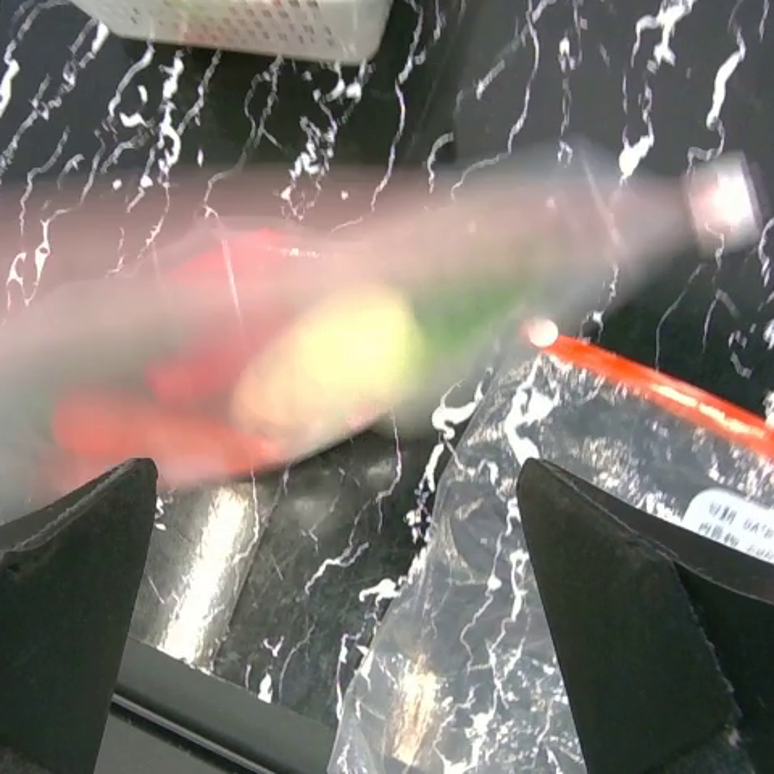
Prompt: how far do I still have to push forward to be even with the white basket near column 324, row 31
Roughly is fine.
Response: 31 cm.

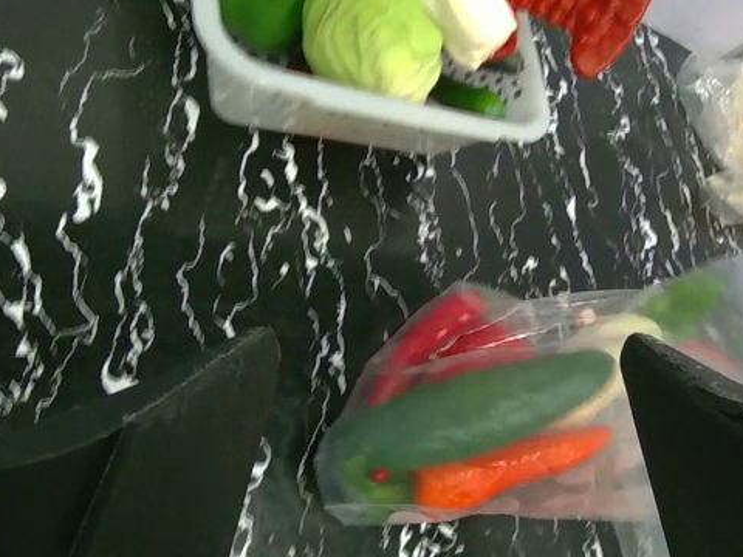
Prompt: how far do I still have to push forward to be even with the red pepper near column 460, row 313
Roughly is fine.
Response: 18 cm.

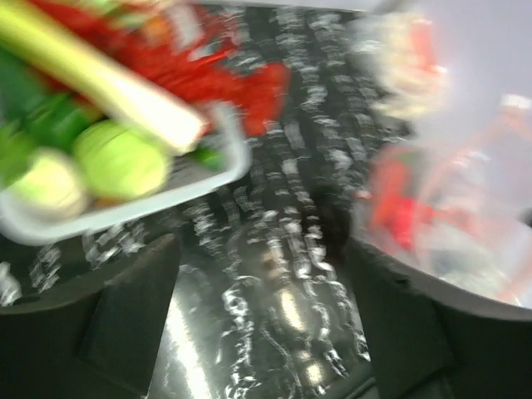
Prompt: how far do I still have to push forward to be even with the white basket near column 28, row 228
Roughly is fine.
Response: 9 cm.

